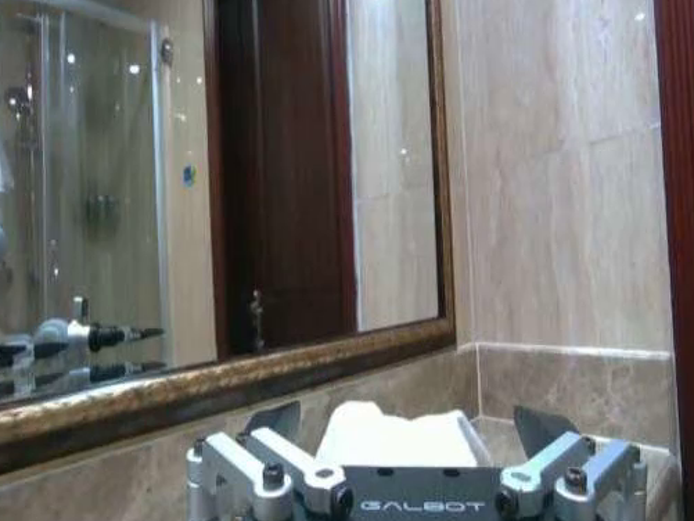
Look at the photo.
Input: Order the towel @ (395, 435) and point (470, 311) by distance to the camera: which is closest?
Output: The towel @ (395, 435)
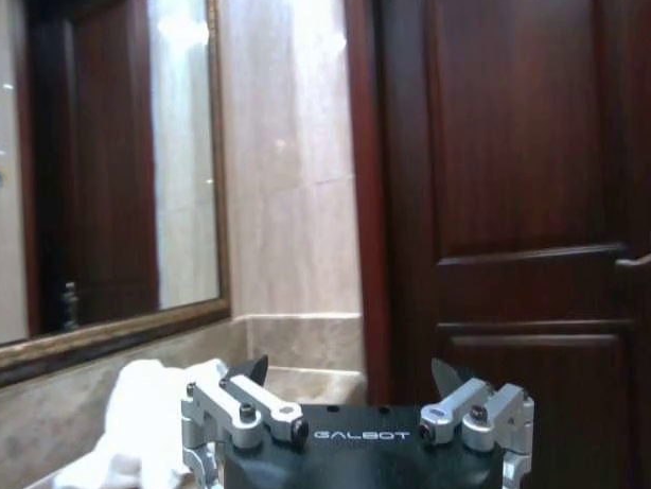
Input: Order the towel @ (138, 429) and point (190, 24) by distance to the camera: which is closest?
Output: The towel @ (138, 429)
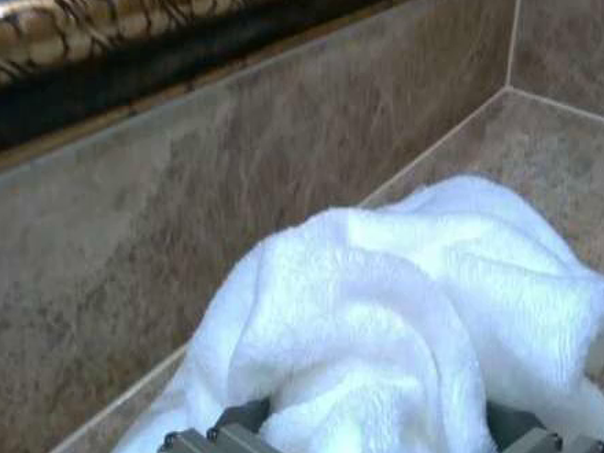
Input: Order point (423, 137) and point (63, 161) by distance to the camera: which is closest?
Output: Point (63, 161)
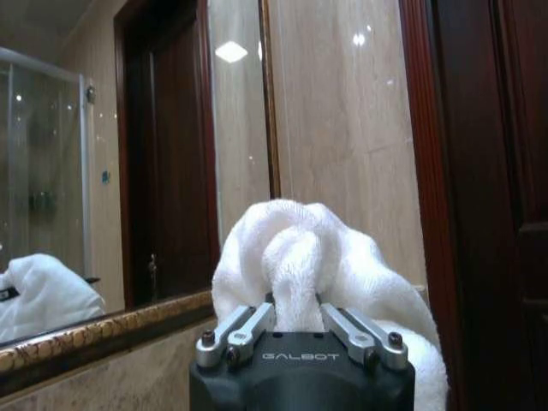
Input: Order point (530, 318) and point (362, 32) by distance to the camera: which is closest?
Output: Point (530, 318)
